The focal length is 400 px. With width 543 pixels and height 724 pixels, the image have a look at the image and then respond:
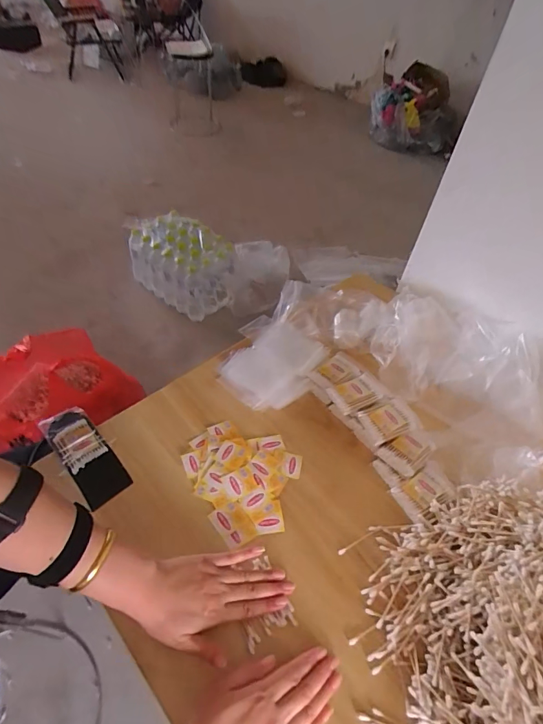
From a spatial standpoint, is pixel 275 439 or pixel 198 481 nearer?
pixel 198 481

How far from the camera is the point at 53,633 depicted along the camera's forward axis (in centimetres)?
84.4

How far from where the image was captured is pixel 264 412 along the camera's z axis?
26.04 inches

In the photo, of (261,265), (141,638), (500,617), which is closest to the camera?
(500,617)

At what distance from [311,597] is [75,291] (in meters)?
1.452

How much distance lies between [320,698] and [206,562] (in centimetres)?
18.0

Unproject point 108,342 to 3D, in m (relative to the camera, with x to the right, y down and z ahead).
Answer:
(-0.583, -0.071, 1.429)

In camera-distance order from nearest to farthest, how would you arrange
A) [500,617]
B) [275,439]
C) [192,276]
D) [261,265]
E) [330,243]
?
[500,617]
[275,439]
[192,276]
[261,265]
[330,243]

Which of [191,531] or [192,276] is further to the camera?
[192,276]

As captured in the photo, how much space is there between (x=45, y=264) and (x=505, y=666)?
178.8 cm

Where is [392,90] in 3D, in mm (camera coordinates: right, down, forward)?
(716, -1614, 2367)

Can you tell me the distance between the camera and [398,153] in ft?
8.042

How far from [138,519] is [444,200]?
30.20 inches

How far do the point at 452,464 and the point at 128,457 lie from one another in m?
0.485

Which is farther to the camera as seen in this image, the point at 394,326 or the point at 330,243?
the point at 330,243

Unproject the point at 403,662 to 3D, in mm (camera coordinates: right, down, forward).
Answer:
(147, 335, 445)

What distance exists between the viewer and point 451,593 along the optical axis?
1.509ft

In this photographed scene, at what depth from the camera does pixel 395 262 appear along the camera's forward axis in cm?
182.6

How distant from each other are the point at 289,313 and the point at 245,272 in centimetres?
86.8

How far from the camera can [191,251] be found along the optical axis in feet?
4.753

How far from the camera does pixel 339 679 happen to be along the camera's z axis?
1.405 feet

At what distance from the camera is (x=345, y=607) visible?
0.486 m

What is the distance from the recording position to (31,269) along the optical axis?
1.553 metres
